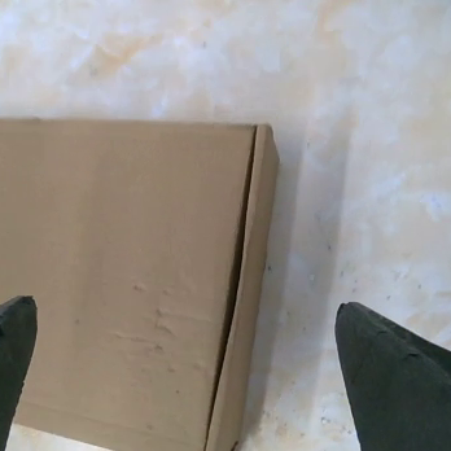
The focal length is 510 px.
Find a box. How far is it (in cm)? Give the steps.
Location: (131, 224)
Opposite edges: (36, 427), (79, 120)
Apparent size = sqrt((79 - 36)^2 + (427 - 120)^2) = 310 px
Actual size ≈ 17.7 cm
Distance = focal length * actual size / apparent size = 510 * 17.7 / 310 = 29.1 cm
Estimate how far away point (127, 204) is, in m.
0.284
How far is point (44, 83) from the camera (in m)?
0.394
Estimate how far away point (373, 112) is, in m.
0.312
